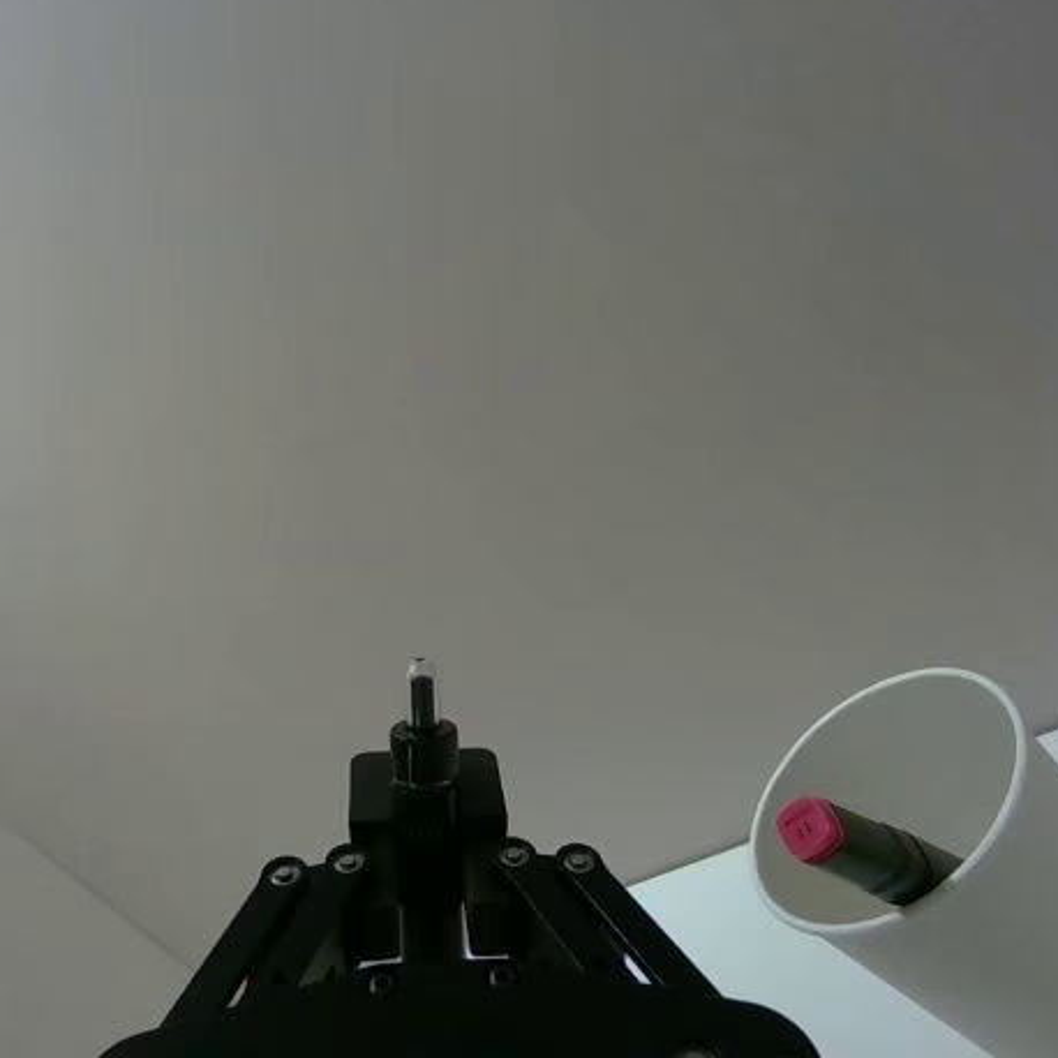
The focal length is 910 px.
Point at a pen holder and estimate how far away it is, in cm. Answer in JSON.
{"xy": [1024, 952], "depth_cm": 22.1}
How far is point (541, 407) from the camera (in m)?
0.382
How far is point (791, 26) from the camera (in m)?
0.272
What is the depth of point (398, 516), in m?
0.445
